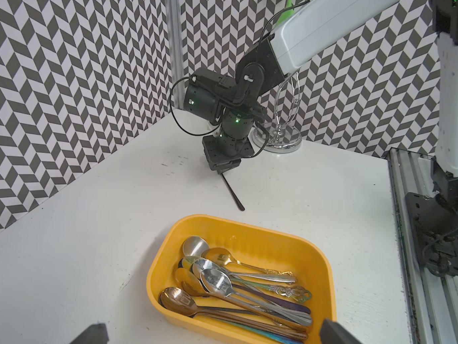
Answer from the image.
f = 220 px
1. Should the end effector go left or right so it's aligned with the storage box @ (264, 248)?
It's right for the storage box.
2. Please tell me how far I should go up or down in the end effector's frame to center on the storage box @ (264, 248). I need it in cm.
Go 15.2 cm down.
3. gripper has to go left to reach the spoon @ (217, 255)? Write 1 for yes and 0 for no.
0
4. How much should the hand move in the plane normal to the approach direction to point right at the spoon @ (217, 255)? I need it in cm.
Move 3.5 cm right and 17.0 cm down.
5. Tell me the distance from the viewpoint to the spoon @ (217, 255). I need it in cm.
Its depth is about 38.6 cm.
